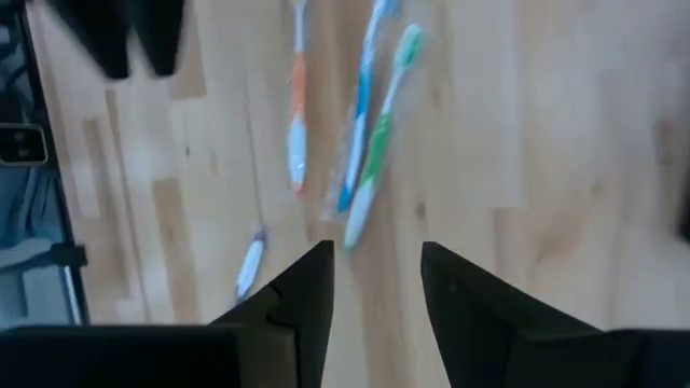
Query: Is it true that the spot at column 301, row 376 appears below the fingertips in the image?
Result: yes
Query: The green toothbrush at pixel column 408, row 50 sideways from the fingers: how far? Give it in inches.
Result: 1.3 right
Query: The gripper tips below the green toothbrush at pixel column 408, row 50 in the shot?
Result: yes
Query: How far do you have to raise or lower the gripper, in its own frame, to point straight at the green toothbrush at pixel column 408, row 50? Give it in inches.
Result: 2.6 up
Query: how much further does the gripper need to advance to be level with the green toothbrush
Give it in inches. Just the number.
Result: 6.9
